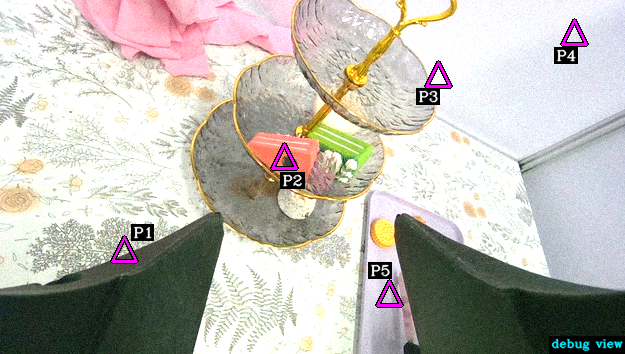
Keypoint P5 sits 0.481 m from the camera.
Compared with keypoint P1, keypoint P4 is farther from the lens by 0.253 m.
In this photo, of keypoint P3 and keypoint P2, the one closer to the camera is keypoint P2.
